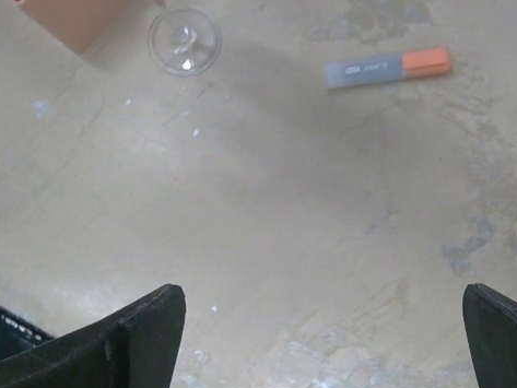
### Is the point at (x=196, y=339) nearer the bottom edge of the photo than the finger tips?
yes

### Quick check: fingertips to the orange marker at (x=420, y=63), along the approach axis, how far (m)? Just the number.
0.314

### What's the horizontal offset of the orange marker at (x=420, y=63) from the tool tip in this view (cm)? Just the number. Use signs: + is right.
8.5

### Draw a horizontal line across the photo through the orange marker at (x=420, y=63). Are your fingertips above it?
no

